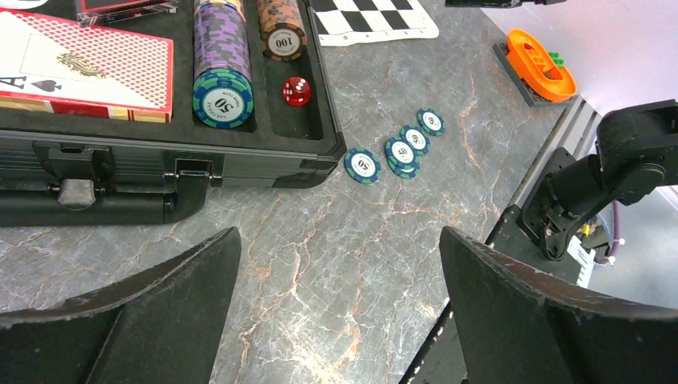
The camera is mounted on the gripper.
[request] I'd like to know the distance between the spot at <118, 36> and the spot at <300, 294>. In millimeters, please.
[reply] 214 millimeters
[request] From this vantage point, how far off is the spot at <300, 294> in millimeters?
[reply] 266 millimeters
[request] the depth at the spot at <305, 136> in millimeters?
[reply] 283 millimeters
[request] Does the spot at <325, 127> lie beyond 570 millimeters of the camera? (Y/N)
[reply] N
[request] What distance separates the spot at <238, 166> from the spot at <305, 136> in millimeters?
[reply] 69 millimeters
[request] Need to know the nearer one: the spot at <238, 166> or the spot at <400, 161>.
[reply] The spot at <238, 166>
